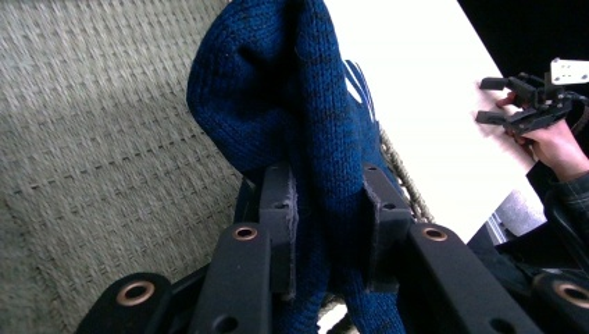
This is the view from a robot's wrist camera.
Give me the depth of point (350, 249). Report lengths in mm. Answer in a sentence.
It's roughly 91 mm from the lens.
What's the distance from my viewpoint to the blue knit @ (306, 117) (mm)? Answer in a sentence.
I'd say 89 mm.
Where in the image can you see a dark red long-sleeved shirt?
I'd need a view that shows the dark red long-sleeved shirt, and this one doesn't.
